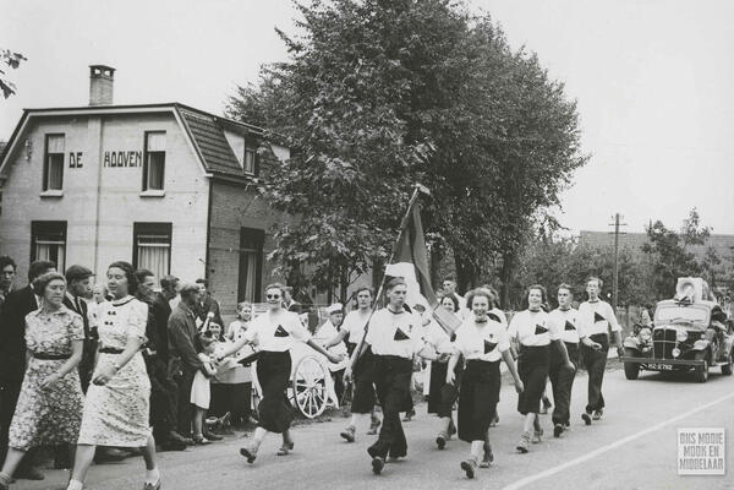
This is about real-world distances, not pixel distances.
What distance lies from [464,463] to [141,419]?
3132mm

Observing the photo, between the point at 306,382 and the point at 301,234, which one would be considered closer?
the point at 306,382

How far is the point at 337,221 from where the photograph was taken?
18.9 metres

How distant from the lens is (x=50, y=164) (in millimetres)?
26594

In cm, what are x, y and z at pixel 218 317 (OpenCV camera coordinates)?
(-223, 109, 1241)

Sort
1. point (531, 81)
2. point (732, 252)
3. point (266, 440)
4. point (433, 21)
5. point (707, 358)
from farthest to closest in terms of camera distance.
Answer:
1. point (732, 252)
2. point (531, 81)
3. point (433, 21)
4. point (707, 358)
5. point (266, 440)

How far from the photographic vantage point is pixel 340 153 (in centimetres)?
1831

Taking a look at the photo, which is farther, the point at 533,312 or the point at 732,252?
the point at 732,252

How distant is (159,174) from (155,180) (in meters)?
0.23

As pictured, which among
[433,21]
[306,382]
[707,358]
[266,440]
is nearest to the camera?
[266,440]

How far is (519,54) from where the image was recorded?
1339 inches

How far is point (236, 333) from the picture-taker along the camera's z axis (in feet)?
41.1

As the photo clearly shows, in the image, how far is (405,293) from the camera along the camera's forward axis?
29.0 ft

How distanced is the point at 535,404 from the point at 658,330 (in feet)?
36.0

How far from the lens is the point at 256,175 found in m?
26.5

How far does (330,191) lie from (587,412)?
29.2 ft

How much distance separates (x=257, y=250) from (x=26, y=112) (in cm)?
851

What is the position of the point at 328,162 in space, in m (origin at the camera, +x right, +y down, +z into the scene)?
(-0.84, -1.80, 18.02)

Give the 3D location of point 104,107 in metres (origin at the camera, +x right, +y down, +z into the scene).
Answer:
(-8.11, -4.25, 25.50)

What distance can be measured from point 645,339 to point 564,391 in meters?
9.93

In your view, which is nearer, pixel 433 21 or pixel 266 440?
pixel 266 440

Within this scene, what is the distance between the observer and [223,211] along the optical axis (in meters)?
25.1

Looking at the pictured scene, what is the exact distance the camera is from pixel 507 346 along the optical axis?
8.74 metres
